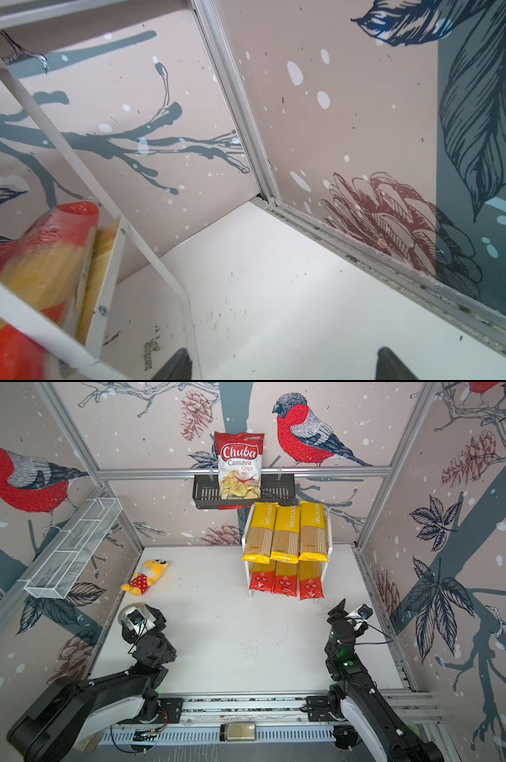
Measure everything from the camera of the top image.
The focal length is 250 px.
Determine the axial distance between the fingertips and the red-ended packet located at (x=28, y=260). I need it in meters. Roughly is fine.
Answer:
0.10 m
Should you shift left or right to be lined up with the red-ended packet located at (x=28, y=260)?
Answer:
left
